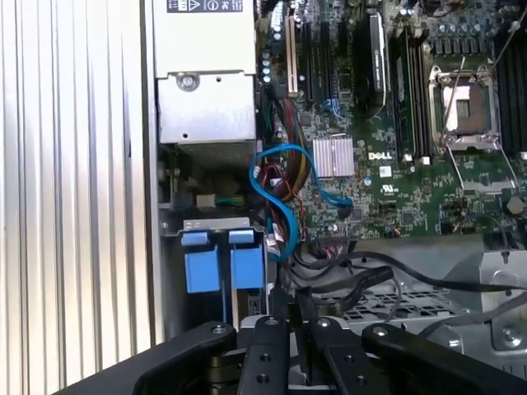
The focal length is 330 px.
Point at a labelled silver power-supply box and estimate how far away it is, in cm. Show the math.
Location: (206, 58)
Edge pixels: (157, 84), (254, 82)
Apparent size = √((254 − 157)² + (84 − 82)²) = 97 px
Real size ≈ 6.2 cm
Distance from the camera = focal length × real size ÷ apparent size = 330 × 6.2 ÷ 97 = 21.1 cm
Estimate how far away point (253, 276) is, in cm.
21.6
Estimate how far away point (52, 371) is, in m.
0.35
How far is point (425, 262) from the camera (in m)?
0.37
